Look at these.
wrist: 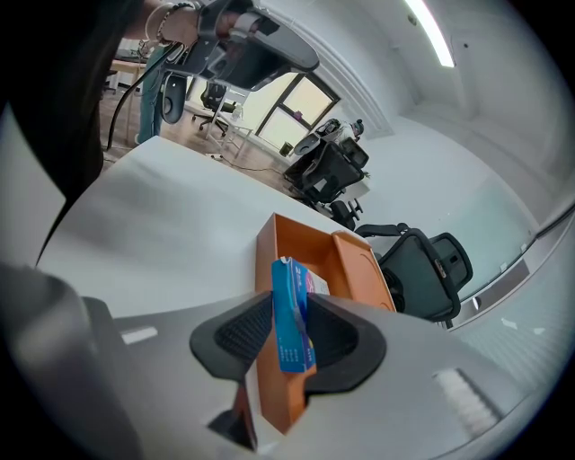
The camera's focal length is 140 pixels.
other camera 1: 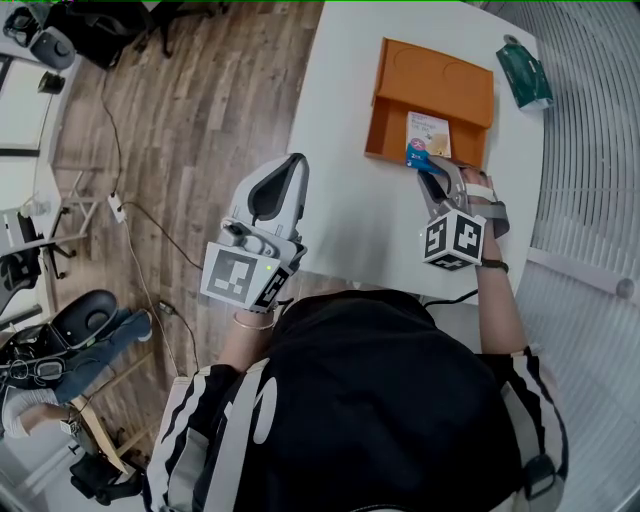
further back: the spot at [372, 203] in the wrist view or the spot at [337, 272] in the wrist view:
spot at [372, 203] in the wrist view
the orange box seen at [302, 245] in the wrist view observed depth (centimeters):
24.5
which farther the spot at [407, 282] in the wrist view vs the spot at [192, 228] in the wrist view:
spot at [407, 282] in the wrist view
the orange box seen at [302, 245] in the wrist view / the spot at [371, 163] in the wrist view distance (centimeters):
287.4
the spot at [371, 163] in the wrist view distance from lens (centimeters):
227.2
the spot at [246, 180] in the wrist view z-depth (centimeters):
31.5
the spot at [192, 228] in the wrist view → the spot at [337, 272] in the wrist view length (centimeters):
24.4
